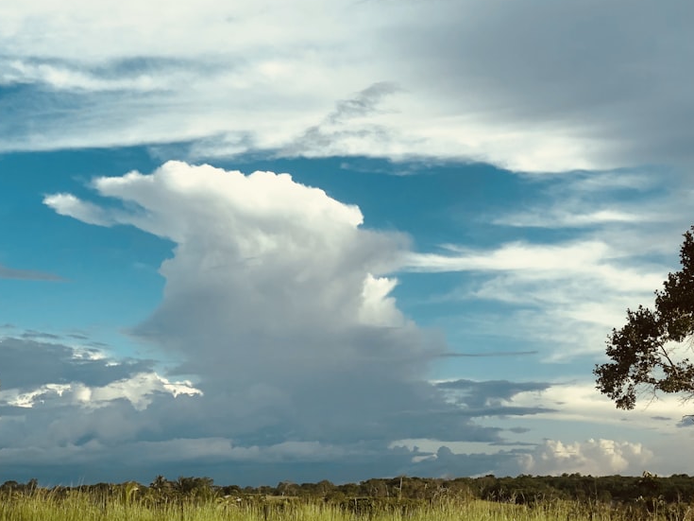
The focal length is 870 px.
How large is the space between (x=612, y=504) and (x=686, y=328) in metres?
6.55

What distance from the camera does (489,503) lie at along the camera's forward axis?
21.6 meters

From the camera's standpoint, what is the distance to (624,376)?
2841 centimetres

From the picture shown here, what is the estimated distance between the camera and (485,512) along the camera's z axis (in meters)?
20.0

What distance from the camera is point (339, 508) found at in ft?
67.0

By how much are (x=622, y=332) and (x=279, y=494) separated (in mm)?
12467

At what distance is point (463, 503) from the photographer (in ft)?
69.4

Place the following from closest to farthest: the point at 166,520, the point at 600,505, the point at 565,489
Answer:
the point at 166,520 → the point at 600,505 → the point at 565,489

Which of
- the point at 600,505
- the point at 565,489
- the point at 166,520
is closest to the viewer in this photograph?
the point at 166,520

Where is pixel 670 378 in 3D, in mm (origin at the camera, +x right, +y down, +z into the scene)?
(10406, 3792, 27553)

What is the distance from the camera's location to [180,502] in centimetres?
2127

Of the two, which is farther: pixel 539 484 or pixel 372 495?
pixel 539 484

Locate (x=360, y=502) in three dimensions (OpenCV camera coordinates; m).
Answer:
(0.35, 6.35, 22.72)

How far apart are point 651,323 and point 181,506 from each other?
1615 centimetres

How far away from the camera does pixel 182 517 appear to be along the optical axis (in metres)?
18.6

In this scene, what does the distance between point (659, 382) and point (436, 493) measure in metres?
8.67

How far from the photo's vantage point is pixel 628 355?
92.2ft

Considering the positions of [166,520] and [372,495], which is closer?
[166,520]

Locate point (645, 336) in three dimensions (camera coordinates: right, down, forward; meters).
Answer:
(9.69, 2.45, 27.87)

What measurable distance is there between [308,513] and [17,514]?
20.8 ft

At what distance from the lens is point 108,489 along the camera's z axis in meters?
21.3

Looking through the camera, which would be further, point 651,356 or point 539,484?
point 539,484

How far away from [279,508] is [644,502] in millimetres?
13952
